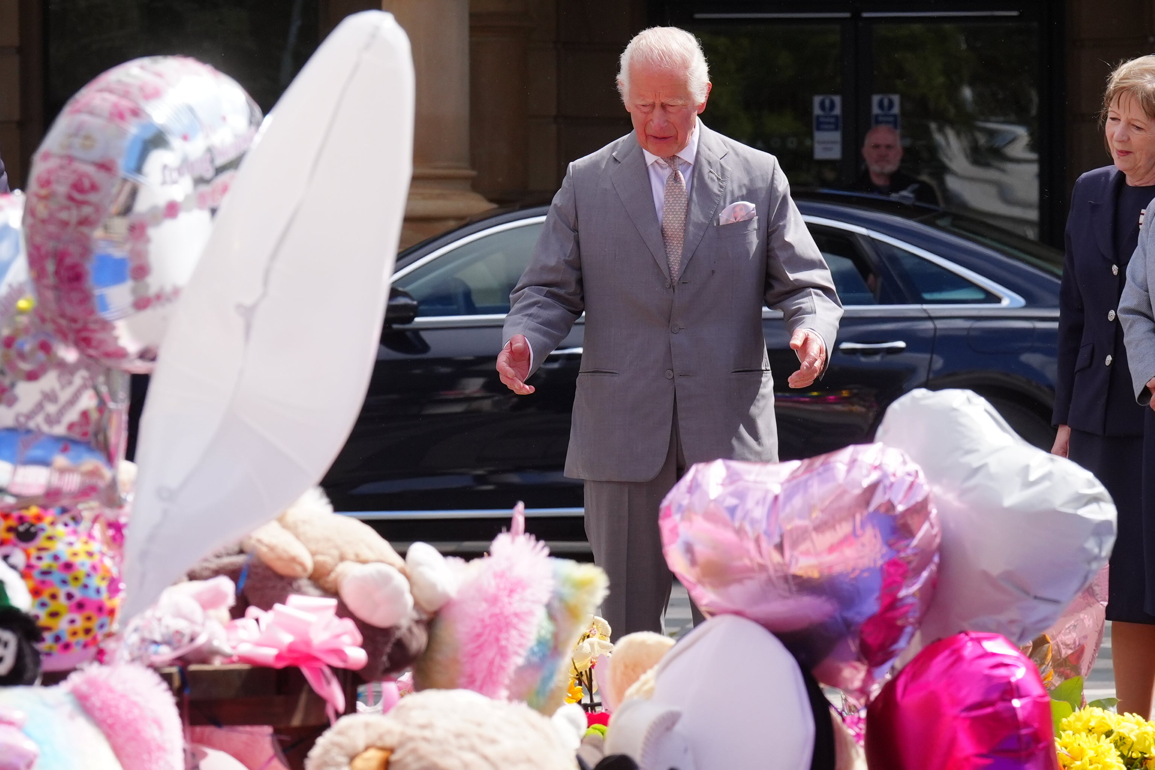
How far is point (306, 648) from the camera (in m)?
5.20
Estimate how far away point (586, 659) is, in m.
6.00
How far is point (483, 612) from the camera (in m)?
5.30
